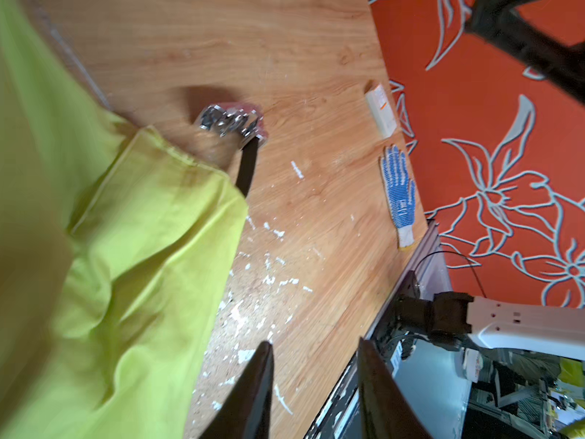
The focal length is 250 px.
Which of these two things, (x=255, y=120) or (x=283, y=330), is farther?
(x=283, y=330)

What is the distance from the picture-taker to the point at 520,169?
19.80 inches

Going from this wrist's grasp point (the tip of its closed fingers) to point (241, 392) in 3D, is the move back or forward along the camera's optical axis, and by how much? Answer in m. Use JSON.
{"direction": "back", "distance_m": 0.025}

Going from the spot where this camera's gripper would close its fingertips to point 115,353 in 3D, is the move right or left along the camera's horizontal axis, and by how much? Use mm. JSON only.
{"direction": "left", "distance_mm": 100}

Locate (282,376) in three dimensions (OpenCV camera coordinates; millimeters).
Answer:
(-11, 182, 311)

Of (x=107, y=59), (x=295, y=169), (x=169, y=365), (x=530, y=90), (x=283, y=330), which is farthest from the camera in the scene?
(x=530, y=90)

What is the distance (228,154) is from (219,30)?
135mm

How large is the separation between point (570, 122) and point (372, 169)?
384 millimetres

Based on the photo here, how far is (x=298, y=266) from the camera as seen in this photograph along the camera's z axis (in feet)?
1.11

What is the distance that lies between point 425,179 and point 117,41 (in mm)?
677

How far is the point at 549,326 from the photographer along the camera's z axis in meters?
0.33

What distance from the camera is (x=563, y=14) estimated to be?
377 mm

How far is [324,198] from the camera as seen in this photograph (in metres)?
0.38

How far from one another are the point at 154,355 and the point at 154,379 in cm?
1.2

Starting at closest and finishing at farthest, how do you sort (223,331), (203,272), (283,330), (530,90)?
(203,272) → (223,331) → (283,330) → (530,90)

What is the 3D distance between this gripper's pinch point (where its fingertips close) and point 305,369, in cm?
27.8

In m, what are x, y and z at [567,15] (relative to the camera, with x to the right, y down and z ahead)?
(0.473, -0.328, 0.375)

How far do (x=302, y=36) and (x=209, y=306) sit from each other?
381 mm

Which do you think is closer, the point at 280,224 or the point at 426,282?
the point at 280,224

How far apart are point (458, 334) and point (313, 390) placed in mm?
265

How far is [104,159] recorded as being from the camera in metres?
0.17

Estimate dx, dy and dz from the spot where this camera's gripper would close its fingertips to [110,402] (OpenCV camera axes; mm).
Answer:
(-98, 38, 37)

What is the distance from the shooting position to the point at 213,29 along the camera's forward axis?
0.916 ft

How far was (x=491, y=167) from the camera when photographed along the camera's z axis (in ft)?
1.76

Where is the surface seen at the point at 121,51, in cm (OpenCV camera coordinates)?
(-14.8, -13.7, 22.3)

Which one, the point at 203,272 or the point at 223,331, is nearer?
the point at 203,272

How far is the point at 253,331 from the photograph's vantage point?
0.29 m
